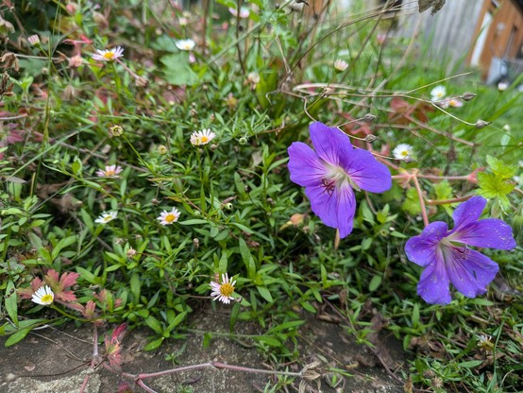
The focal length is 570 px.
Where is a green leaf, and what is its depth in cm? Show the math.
Location: (11, 301)
Endpoints: (9, 280), (15, 324)
Apparent size = sqrt((15 - 9)**2 + (324 - 280)**2) = 44 px
Physical size ~ 2.3 cm
Distance = focal length * physical size / apparent size = 570 * 2.3 / 44 = 29.8 cm
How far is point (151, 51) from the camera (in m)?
0.459
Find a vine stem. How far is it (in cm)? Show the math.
Location: (210, 366)
Endpoints: (122, 373), (301, 373)
Apparent size = 301 - 122 = 179 px
Physical size ~ 8.7 cm
Distance = focal length * physical size / apparent size = 570 * 8.7 / 179 = 27.7 cm
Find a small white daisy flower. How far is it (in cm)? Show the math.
Location: (109, 54)
Endpoints: (92, 57), (123, 51)
Apparent size = sqrt((123 - 92)**2 + (57 - 51)**2) = 32 px
Physical size ~ 1.9 cm
Distance = focal length * physical size / apparent size = 570 * 1.9 / 32 = 33.8 cm
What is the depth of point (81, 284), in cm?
30.9
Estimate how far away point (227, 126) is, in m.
0.349
